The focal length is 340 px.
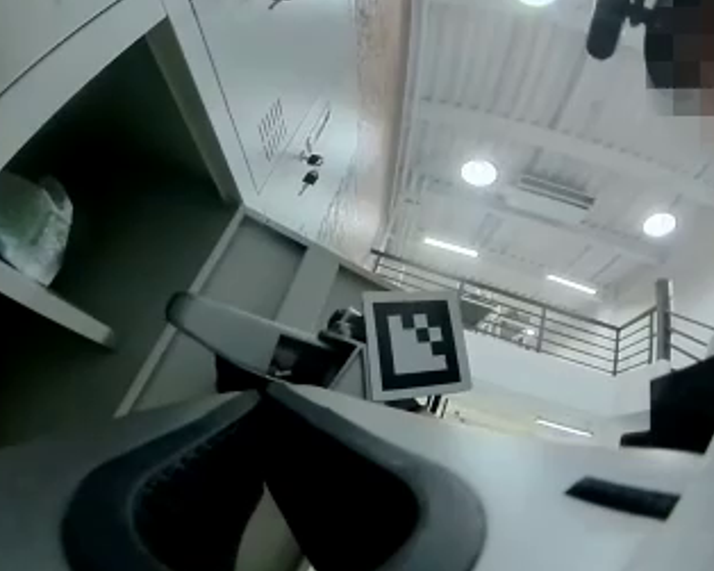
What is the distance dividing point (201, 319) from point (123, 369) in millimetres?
197

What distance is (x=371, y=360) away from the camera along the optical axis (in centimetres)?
20.5

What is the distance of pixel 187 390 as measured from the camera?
343 mm

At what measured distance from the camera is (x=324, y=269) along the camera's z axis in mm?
427

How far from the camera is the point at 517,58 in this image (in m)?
3.46

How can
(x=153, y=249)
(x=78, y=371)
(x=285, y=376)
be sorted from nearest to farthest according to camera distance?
(x=285, y=376)
(x=78, y=371)
(x=153, y=249)

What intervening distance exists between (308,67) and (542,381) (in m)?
5.52

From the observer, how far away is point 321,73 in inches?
19.83

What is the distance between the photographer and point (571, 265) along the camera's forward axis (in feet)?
19.00

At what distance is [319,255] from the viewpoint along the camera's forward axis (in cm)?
42.8

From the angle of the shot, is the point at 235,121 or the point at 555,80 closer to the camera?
the point at 235,121

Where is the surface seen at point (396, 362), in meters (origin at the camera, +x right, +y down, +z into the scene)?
(0.024, 0.045, 0.208)

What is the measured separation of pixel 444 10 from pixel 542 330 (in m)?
4.53

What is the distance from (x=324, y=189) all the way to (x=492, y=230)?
5.74 m

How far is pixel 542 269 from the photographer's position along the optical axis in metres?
6.17

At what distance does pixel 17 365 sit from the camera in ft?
0.98

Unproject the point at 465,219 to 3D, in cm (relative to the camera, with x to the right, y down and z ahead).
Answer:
(188.6, -109.2, 598.4)

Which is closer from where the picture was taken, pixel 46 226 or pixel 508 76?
pixel 46 226

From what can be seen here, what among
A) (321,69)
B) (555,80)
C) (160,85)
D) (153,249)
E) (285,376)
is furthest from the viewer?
(555,80)

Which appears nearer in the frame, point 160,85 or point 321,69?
point 160,85

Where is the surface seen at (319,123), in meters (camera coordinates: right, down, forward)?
(-0.058, -0.288, 0.570)

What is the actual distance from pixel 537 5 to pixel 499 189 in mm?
2848

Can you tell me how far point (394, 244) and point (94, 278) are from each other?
5985 millimetres
